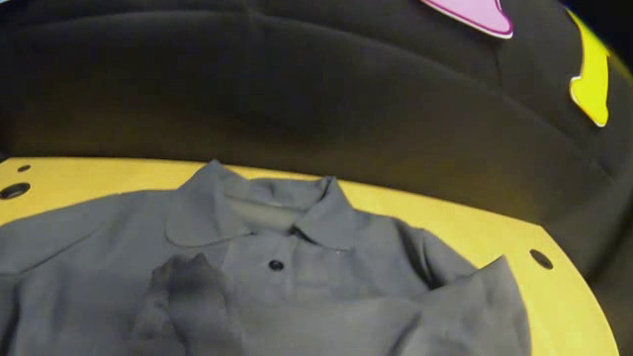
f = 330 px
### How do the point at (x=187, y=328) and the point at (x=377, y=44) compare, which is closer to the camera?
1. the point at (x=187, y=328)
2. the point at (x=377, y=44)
1

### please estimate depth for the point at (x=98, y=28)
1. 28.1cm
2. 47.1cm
1

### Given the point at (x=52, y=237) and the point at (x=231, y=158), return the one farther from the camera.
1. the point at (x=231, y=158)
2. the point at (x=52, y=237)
1

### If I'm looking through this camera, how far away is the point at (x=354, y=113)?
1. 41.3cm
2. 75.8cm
1

